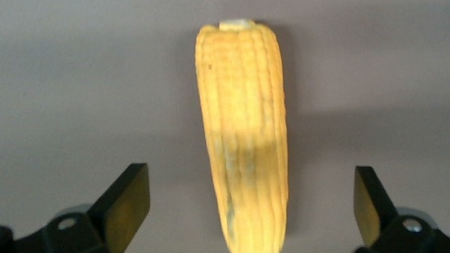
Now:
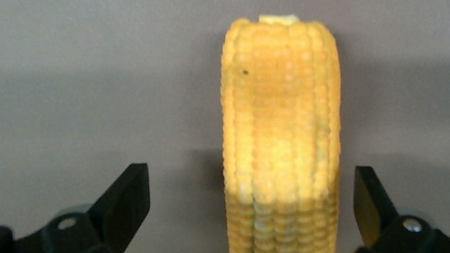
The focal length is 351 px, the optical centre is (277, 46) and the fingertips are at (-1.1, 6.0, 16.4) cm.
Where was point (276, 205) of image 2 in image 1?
[239, 153]
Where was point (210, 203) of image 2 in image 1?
[198, 158]
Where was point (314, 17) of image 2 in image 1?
[264, 14]
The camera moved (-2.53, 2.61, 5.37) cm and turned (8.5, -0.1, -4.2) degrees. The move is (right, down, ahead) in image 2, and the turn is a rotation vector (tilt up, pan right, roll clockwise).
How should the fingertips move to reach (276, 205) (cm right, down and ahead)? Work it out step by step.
Same point in image 1: (239, 153)
Lens distortion: small
Corrected for the turn = (239, 153) rotated by (-8.5, 0.1, 4.2) degrees = (227, 210)
Disparity in x = 227 - 276 = -49 px
Pixels from centre = 227 - 277 = -50 px
Depth = (focal length · move right - pixels from centre · move ahead) / disparity = (351 · (-2.53) - (-50) · 5.37) / (-49) = (-888.03 - (-268.5)) / (-49) = -619.53 / (-49) = 12.6 cm
Right of the camera = (x - centre x) · depth / focal length = (276 - 277) · 12.6 / 351 = 0.0 cm
Down from the camera = (y - centre y) · depth / focal length = (205 - 46) · 12.6 / 351 = 5.7 cm
Offset = (right, down, depth) - fingertips = (0.0, 5.7, 12.6) - (-1.1, 6.0, 16.4) = (1.1, -0.3, -3.8) cm
Is that point where the fingertips would close? maybe
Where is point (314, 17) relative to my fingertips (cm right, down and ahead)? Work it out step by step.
Same point in image 1: (264, 14)
Lens distortion: small
Corrected for the turn = (264, 14) rotated by (-8.5, 0.1, 4.2) degrees = (265, 65)
Disparity in x = 265 - 314 = -49 px
Pixels from centre = 265 - 277 = -12 px
Depth = (focal length · move right - pixels from centre · move ahead) / disparity = (351 · (-2.53) - (-12) · 5.37) / (-49) = (-888.03 - (-64.44)) / (-49) = -823.59 / (-49) = 16.8 cm
Right of the camera = (x - centre x) · depth / focal length = (314 - 277) · 16.8 / 351 = 1.8 cm
Down from the camera = (y - centre y) · depth / focal length = (17 - 46) · 16.8 / 351 = -1.4 cm
Offset = (right, down, depth) - fingertips = (1.8, -1.4, 16.8) - (-1.1, 6.0, 16.4) = (2.9, -7.4, 0.4) cm
Is that point where the fingertips would close? no
